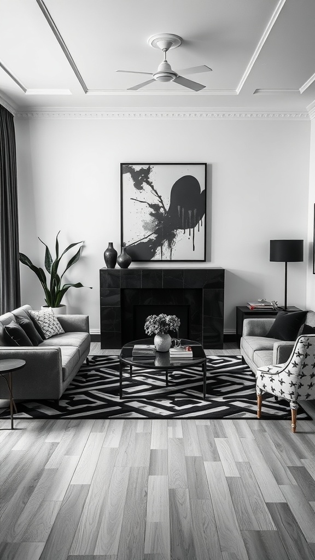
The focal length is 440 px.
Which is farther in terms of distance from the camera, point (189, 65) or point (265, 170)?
point (265, 170)

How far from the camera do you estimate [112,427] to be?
332cm

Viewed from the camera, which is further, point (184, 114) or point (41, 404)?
point (184, 114)

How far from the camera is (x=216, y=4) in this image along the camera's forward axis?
3227 mm

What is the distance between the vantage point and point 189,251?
597 cm

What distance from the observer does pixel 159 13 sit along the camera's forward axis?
336 centimetres

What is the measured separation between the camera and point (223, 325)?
6.00m

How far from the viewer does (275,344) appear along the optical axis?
3.79 metres

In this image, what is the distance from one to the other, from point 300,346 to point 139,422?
1.35 metres

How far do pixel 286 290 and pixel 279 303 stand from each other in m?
0.32

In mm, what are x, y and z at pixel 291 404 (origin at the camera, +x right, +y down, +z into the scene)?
(982, 914, 3236)

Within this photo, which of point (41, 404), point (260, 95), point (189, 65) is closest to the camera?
point (41, 404)

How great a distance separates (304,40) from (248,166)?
2208 millimetres

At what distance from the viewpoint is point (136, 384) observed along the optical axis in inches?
171

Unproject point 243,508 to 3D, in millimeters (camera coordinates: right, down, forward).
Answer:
(440, 1177, 2266)

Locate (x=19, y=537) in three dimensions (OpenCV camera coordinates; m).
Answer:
(-0.64, 1.20, 2.05)

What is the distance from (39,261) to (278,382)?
3892 mm

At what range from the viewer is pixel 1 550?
6.43 ft

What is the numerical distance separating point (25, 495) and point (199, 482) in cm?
97

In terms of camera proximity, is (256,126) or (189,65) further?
(256,126)

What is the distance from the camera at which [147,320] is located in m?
4.09

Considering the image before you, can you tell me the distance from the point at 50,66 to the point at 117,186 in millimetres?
1869

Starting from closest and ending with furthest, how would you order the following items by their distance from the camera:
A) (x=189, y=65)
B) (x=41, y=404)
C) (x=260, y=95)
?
(x=41, y=404) → (x=189, y=65) → (x=260, y=95)
